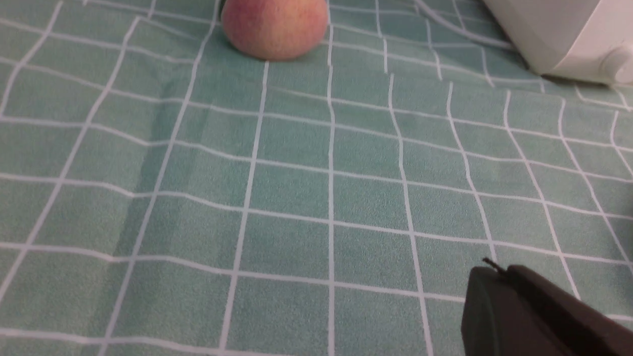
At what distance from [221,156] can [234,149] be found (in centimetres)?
1.0

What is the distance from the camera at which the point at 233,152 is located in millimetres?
276

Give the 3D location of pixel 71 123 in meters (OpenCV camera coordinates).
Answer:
(-0.139, -0.031, 0.262)

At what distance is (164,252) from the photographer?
8.69 inches

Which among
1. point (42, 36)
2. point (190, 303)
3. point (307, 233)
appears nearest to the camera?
point (190, 303)

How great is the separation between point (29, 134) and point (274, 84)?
6.05 inches

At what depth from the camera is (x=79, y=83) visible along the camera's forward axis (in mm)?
284

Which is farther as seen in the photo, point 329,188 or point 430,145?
point 430,145

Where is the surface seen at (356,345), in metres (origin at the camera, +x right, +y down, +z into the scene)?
(0.018, 0.078, 0.211)

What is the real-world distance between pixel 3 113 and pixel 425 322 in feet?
0.83

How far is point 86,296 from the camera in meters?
0.20

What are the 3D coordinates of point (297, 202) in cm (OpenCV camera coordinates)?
(-1.1, 1.4, 26.1)

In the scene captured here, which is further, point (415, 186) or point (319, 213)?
point (415, 186)

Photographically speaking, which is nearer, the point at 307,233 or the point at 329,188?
the point at 307,233

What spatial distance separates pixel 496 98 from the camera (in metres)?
0.37

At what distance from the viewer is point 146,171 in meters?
0.25

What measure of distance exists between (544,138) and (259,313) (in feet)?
0.89

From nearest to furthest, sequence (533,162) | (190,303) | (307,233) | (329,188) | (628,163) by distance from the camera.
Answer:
(190,303) → (307,233) → (329,188) → (533,162) → (628,163)

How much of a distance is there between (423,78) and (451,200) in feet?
0.42

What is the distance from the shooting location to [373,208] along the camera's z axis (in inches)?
10.65

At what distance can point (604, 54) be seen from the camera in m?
0.38

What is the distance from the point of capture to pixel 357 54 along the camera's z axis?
0.38 meters

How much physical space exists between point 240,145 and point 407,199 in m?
0.11
